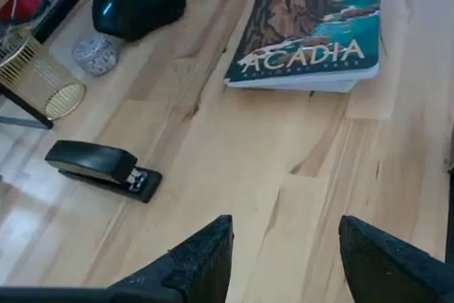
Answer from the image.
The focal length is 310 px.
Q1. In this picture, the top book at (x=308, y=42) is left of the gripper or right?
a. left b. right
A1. b. right

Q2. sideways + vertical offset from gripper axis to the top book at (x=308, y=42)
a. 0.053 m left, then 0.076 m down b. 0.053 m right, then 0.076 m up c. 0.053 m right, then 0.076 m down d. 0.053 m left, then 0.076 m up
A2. b. 0.053 m right, then 0.076 m up

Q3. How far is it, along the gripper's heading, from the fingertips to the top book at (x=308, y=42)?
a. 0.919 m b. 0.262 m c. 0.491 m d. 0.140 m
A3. b. 0.262 m

